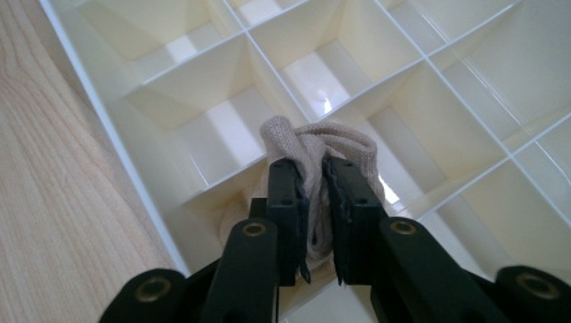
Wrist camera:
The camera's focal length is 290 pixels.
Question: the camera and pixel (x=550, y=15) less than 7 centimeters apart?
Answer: no

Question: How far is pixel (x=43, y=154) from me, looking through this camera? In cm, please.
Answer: about 17.4 centimeters

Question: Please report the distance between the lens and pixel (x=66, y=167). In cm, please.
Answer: about 17.2 centimeters

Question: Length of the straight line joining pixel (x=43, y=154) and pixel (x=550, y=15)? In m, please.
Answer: about 0.281 meters

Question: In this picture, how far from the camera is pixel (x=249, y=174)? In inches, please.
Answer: about 4.9 inches

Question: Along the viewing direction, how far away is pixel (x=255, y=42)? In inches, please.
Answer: about 5.4 inches

